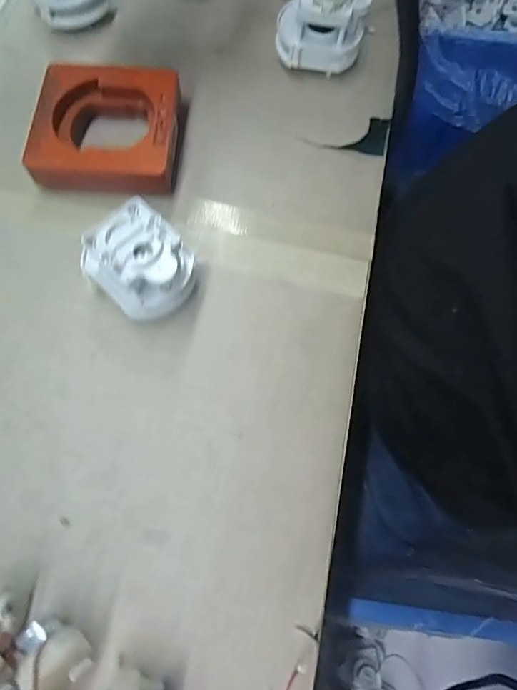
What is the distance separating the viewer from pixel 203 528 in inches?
9.70

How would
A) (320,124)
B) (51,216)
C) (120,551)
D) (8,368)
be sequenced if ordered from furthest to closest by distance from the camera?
1. (320,124)
2. (51,216)
3. (8,368)
4. (120,551)

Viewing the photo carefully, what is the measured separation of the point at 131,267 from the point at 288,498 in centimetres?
16.3

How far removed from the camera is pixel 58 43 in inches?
14.37

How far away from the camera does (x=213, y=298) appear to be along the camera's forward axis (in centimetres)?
29.4

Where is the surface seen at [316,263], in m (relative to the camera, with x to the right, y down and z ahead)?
(0.042, -0.059, 0.312)

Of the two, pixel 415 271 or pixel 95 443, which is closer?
pixel 95 443

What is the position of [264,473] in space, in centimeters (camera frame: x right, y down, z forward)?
(0.4, 7.7, 25.6)

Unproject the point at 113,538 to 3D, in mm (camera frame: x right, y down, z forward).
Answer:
(-83, 110, 244)

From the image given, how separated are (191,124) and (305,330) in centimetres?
19.8

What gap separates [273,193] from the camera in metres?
0.331

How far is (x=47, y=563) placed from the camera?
236 mm

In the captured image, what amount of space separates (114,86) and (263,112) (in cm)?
11.7

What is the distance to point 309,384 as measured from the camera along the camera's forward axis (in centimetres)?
27.6

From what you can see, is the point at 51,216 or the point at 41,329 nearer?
the point at 41,329

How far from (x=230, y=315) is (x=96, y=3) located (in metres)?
0.299

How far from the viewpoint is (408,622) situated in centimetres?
38.6

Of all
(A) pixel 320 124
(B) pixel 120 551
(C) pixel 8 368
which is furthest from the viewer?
(A) pixel 320 124

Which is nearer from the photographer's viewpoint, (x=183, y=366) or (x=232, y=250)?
(x=183, y=366)

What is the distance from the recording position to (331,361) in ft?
0.926

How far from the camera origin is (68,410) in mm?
268

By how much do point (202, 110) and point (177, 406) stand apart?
0.246 m

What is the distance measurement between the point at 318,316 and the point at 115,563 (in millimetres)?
194
